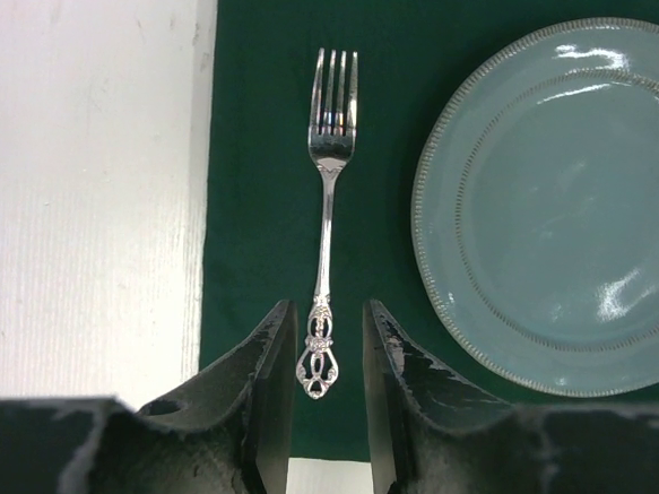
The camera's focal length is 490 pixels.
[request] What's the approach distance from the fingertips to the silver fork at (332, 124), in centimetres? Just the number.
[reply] 15.7
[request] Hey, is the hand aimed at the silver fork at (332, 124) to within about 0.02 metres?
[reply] no
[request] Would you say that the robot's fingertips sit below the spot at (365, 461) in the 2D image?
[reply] no
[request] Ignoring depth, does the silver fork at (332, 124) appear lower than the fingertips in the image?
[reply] no
